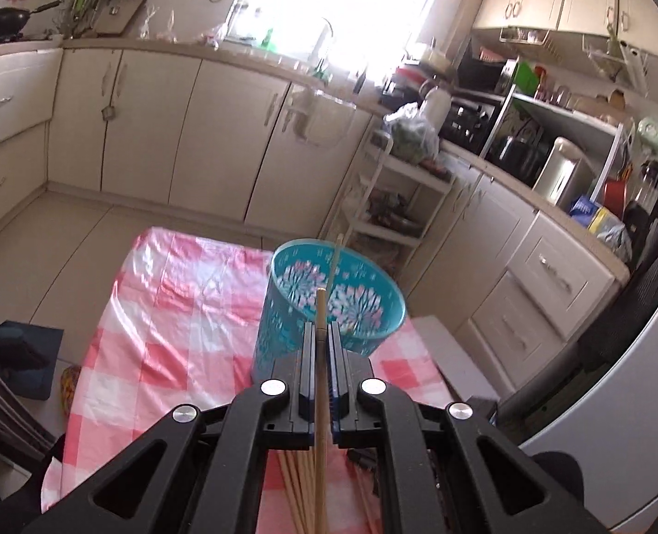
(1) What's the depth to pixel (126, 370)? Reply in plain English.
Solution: Pixel (126, 370) sits about 0.234 m away.
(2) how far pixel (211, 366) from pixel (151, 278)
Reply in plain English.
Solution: Somewhere around 0.162 m.
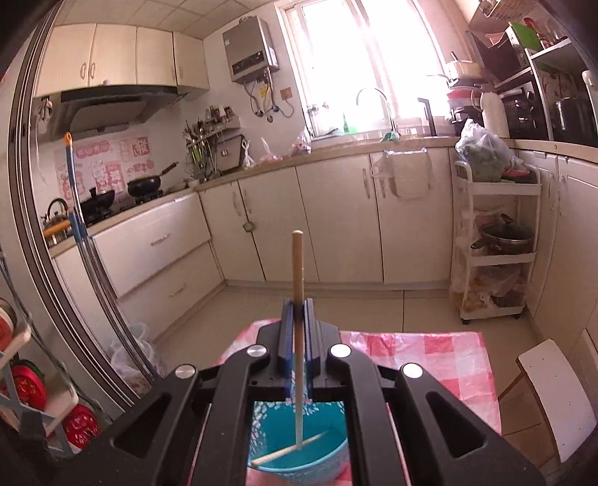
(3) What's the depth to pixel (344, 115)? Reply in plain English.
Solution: Pixel (344, 115) sits about 1.383 m away.
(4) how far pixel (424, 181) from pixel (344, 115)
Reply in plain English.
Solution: Somewhere around 0.923 m.
